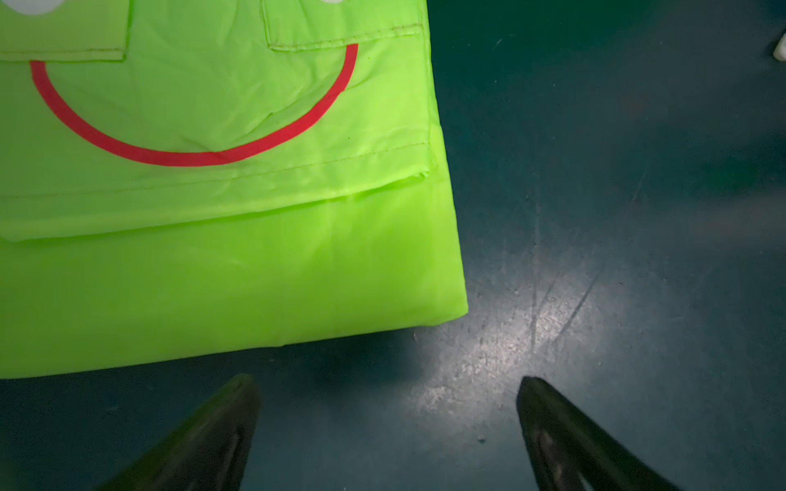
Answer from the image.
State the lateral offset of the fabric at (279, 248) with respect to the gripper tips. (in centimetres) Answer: left: 5.0 cm
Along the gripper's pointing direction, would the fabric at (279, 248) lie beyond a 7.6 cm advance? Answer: no
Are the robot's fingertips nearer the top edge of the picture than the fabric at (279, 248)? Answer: no
